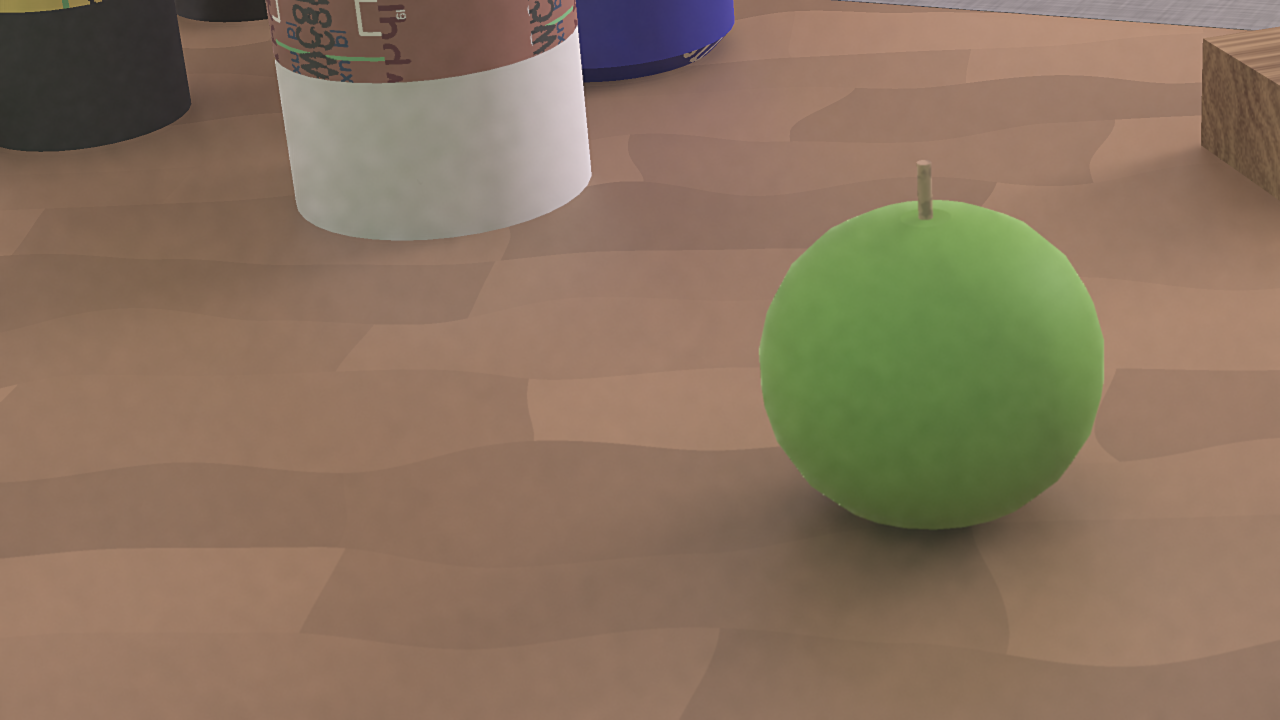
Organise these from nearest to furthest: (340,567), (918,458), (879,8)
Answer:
(918,458) < (340,567) < (879,8)

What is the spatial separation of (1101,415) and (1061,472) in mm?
51

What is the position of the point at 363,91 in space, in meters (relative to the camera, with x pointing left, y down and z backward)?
(0.065, -0.064, -0.563)

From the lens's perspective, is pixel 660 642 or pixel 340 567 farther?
pixel 340 567

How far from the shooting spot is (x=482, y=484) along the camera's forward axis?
1.499ft

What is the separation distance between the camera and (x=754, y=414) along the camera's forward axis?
0.475m

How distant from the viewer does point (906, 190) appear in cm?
58.1

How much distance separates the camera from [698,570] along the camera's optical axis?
42.0cm

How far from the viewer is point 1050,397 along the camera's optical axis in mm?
400

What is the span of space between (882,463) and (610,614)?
0.053m

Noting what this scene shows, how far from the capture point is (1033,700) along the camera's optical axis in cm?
37.5

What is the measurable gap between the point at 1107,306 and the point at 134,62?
29.2cm

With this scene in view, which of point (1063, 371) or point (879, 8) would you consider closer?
point (1063, 371)

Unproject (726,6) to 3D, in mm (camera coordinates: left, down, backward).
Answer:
(-25, -102, -688)

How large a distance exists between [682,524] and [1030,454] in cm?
6.9

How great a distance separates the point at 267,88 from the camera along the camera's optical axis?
0.698 m

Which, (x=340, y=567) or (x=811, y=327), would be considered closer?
(x=811, y=327)

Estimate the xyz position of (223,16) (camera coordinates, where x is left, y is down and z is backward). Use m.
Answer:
(0.134, -0.110, -0.765)

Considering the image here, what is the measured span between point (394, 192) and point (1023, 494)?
8.45 inches

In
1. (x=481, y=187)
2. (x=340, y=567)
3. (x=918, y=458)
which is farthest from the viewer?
(x=481, y=187)

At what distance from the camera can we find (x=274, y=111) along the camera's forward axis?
677 millimetres

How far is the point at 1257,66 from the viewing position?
55.9cm

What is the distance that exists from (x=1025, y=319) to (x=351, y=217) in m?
0.228
